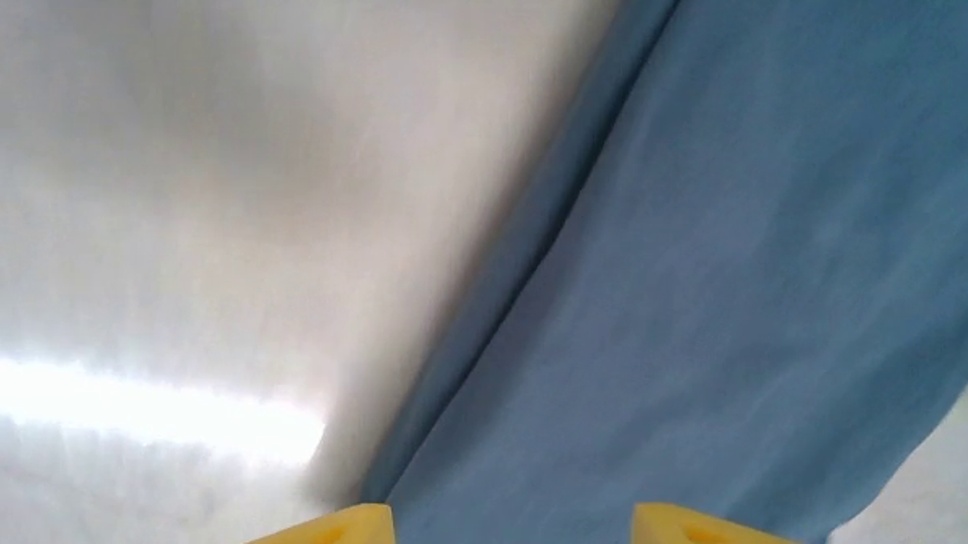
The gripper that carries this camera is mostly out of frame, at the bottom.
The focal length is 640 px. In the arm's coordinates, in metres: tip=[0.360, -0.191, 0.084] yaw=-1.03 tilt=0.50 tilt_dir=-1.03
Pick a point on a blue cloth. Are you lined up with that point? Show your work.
Blue cloth: pixel (760, 262)
Where the gripper would land: (367, 337)
Offset right in the image ≈ 0.121 m
Offset up in the image ≈ -0.005 m (measured parallel to the ground, though from here the point appears above the landing spot)
Image right, in the arm's axes = (cos(yaw), sin(yaw)) = (cos(-1.03), sin(-1.03)) = (0.515, -0.857)
Image up, in the arm's axes = (-sin(yaw), cos(yaw)) = (0.857, 0.515)
Move = offset right × image right + offset up × image up = 0.121 × (0.515, -0.857) + (-0.005) × (0.857, 0.515) = (0.058, -0.106) m
Goal = tip + move = (0.360, -0.191) + (0.058, -0.106) = (0.418, -0.297) m
Length of the move = √(0.058² + (-0.106)²) = 0.121 m
Lined up (within 0.02 m)? 0.121 ≥ 0.02, so no
